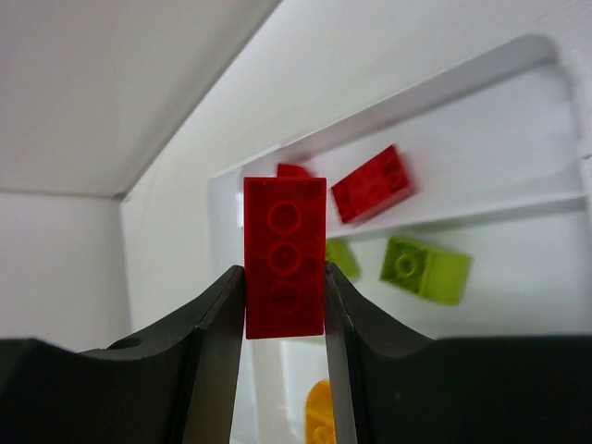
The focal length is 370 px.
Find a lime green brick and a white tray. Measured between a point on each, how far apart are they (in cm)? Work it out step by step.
Lime green brick: at (432, 272), depth ≈ 21.6 cm
White tray: at (486, 133), depth ≈ 21.4 cm
Difference in the image plane ≈ 8.8 cm
Depth difference = 21.6 − 21.4 = 0.2 cm
Total distance = √(difference in the image plane² + depth difference²) = √(8.8² + 0.2²) = 8.8 cm
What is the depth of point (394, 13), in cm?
26.5
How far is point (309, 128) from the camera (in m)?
0.332
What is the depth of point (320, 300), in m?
0.141
